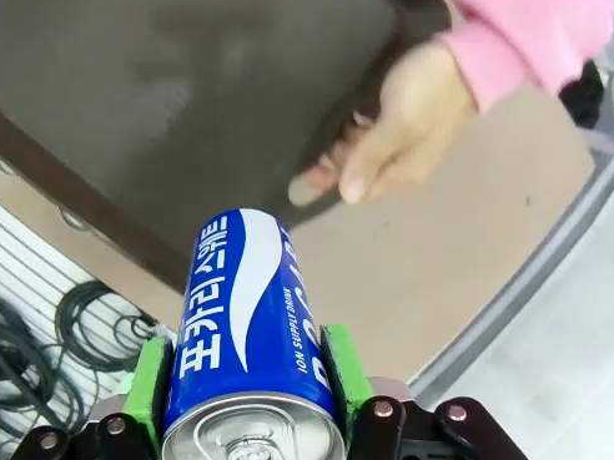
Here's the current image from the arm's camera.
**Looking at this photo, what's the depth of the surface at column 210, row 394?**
about 4.0 inches

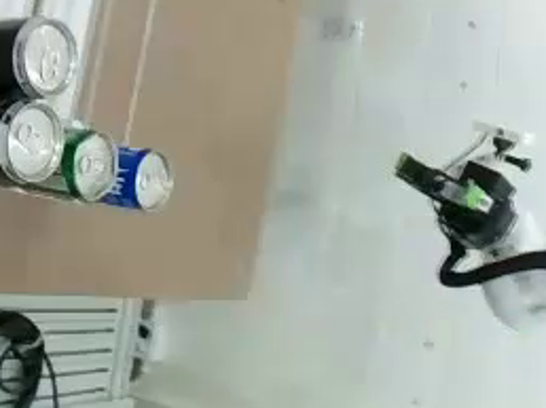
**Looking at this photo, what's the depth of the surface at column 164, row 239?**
about 35.9 inches

